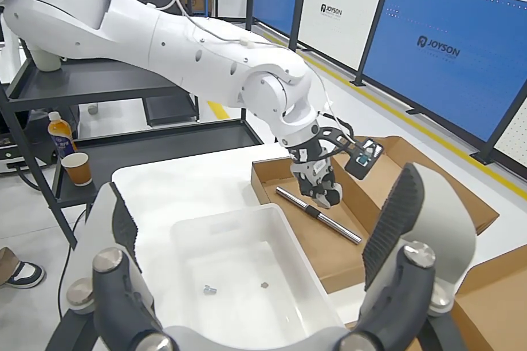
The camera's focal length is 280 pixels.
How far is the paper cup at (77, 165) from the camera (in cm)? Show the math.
True span ≈ 9.8 cm
Edge pixels: (71, 154), (88, 183)
Apparent span = √((88 - 71)² + (183 - 154)²) = 34 px
Depth = focal length · true span / apparent span = 280 · 9.8 / 34 = 80.7 cm
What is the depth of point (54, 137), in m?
0.797
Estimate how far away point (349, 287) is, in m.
0.490
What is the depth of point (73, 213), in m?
1.085
